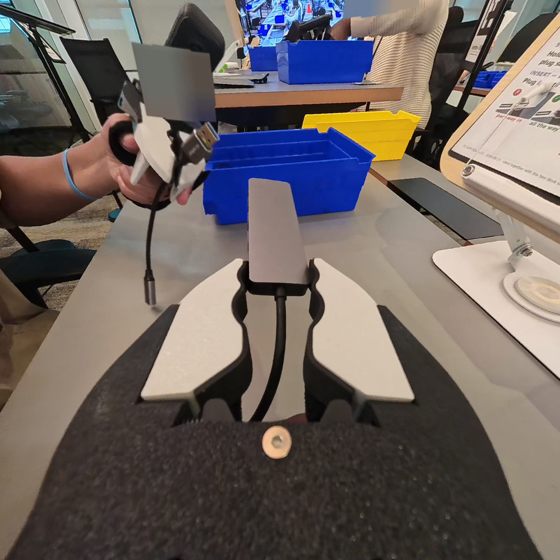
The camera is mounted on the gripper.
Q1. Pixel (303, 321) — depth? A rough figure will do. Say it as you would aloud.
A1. twenty-eight centimetres

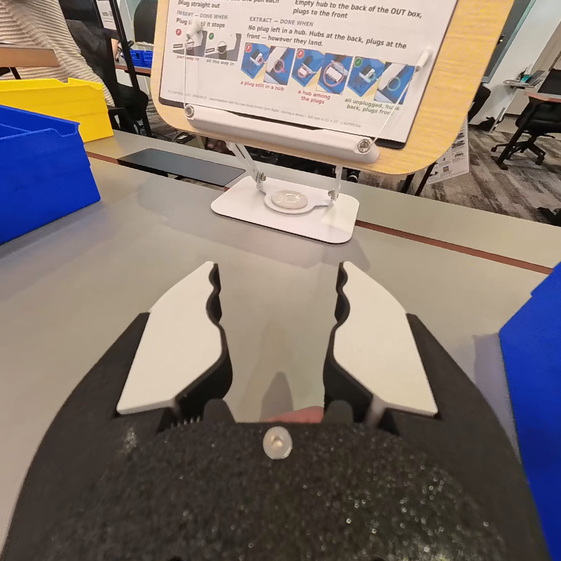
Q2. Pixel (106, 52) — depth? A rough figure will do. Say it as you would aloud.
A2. one hundred seven centimetres

